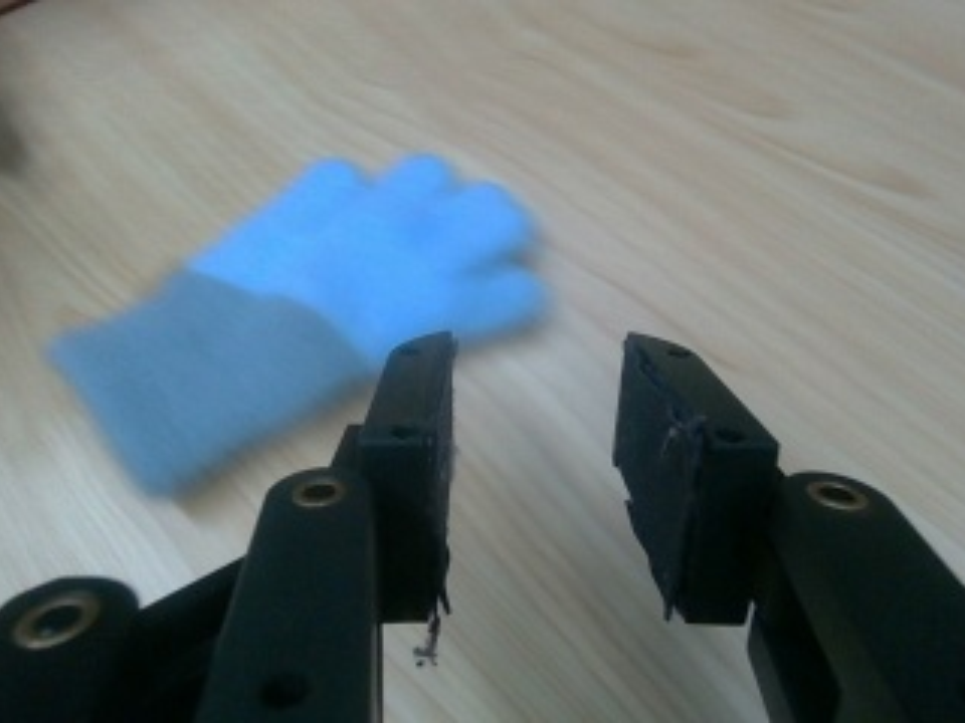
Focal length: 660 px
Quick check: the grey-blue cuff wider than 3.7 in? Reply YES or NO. NO
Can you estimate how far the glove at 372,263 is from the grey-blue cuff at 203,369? 2.1 in
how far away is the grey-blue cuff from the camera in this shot 6.6 in
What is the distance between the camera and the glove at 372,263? 7.4 in
